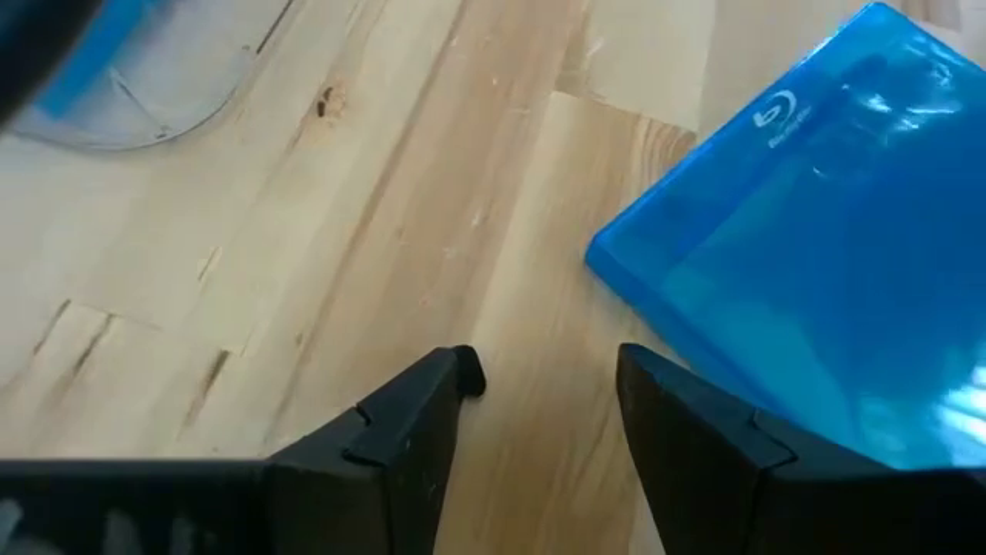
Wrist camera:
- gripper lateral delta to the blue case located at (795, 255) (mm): 58 to the right
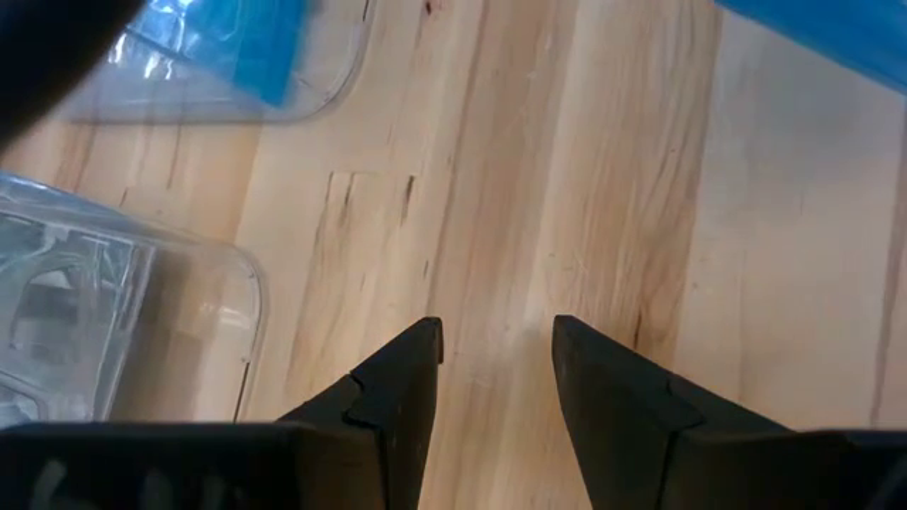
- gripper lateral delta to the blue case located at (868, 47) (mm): 100 to the right
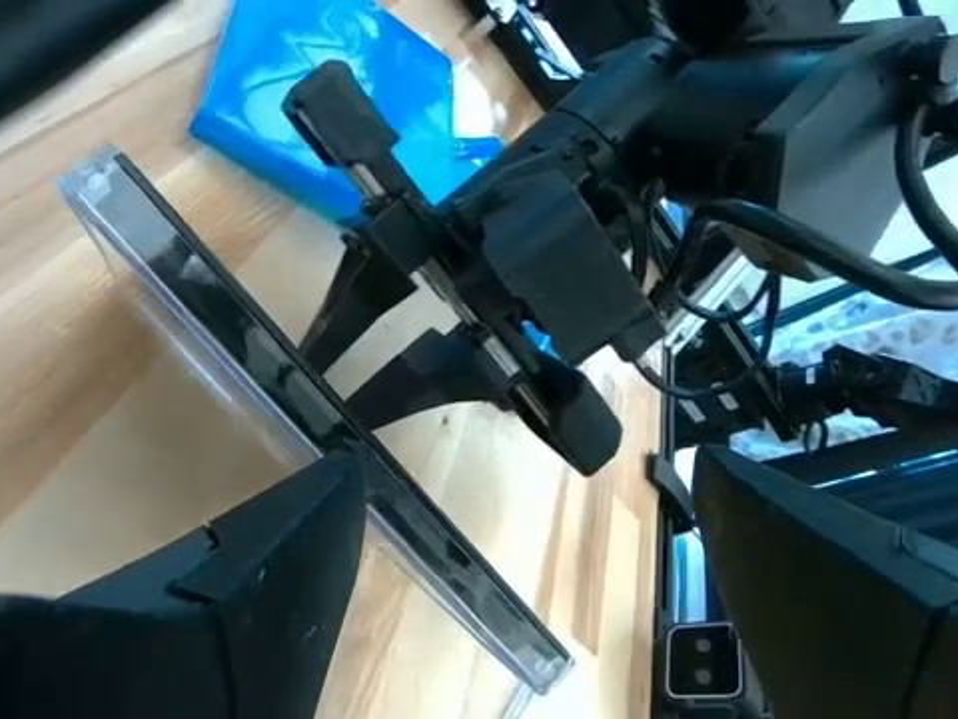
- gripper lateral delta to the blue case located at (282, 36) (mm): 108 to the left
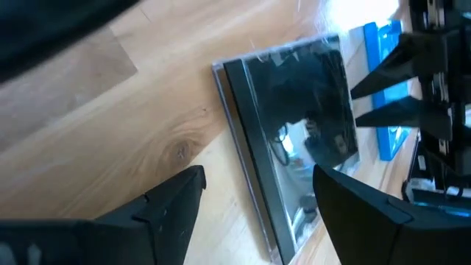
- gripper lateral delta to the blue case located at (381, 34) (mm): 171 to the right
